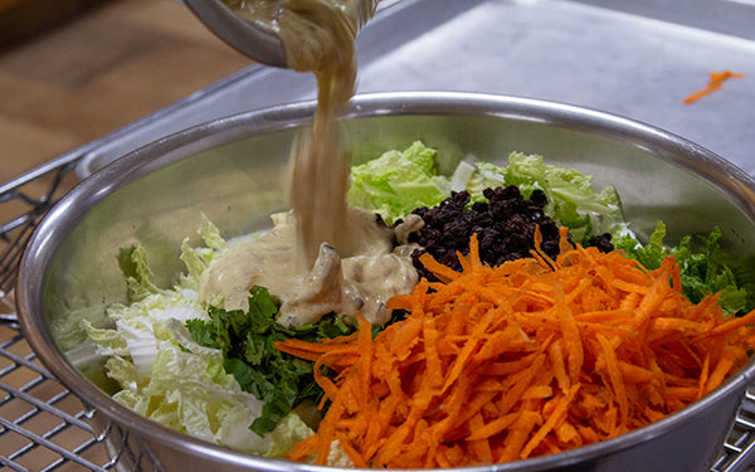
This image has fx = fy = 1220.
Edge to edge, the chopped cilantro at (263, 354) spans 6.7 cm.
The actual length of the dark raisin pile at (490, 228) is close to 10.6 cm.
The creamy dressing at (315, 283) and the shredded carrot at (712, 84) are 42.5 cm apart.
